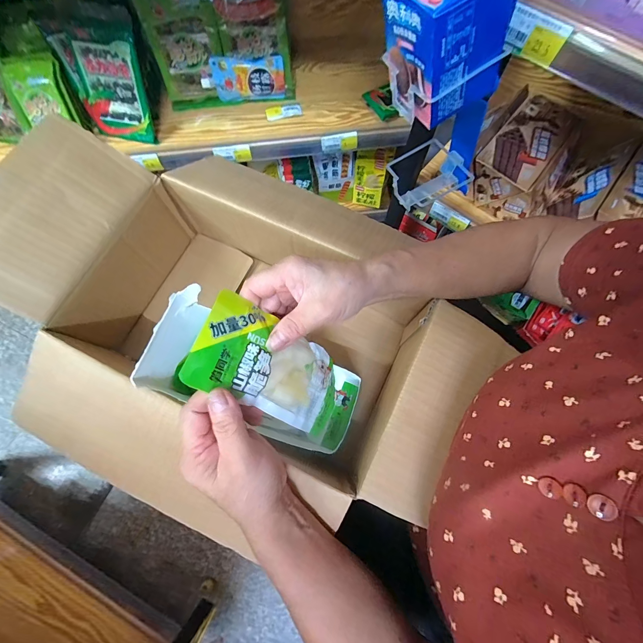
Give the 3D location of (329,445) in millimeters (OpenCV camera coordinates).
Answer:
(10, 152, 379)

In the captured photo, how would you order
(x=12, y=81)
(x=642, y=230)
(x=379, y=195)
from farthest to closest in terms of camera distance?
(x=379, y=195) > (x=12, y=81) > (x=642, y=230)

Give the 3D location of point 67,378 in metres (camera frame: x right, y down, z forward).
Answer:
(-0.262, 0.059, 0.320)

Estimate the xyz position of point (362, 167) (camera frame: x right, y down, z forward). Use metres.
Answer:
(0.107, -0.397, 0.799)

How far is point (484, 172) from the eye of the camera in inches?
21.18

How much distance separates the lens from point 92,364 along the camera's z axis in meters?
0.32

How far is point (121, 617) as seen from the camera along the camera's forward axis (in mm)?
636

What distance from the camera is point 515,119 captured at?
0.55m

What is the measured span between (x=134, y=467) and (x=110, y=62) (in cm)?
71.0

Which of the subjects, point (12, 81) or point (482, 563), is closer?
point (482, 563)

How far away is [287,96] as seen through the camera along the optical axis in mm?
686

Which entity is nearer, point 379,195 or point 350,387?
point 350,387

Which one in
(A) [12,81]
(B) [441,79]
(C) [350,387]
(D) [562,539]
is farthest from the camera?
(A) [12,81]

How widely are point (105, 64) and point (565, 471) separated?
88.6 cm

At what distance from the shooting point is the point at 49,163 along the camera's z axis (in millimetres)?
329

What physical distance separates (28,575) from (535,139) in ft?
4.29

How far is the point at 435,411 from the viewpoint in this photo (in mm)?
306

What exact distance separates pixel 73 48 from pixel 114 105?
94mm

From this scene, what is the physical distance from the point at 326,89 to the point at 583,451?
2.660 ft

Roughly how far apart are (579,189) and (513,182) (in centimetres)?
14.3

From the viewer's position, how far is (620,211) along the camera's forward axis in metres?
0.49

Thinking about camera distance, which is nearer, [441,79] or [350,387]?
[441,79]

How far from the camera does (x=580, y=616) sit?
0.512 feet
